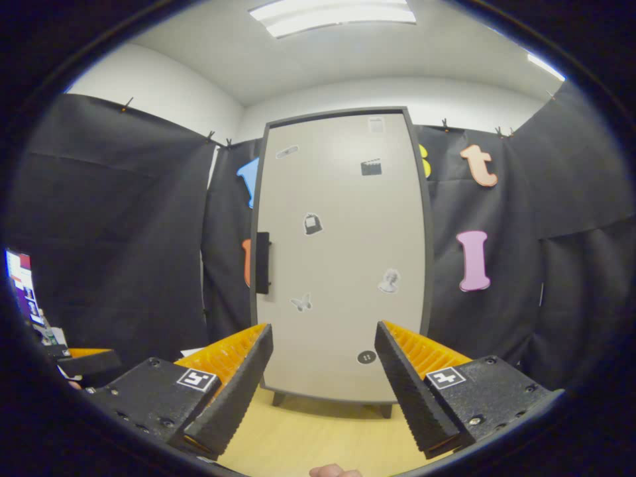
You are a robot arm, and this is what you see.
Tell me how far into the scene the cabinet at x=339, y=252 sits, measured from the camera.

0.404 meters

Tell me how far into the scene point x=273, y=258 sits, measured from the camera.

0.446 meters

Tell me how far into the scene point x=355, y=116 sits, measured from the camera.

0.443 meters

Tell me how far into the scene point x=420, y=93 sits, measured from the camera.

1.089 meters

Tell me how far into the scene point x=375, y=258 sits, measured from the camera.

0.383 meters

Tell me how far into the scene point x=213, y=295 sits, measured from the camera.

1.059 meters

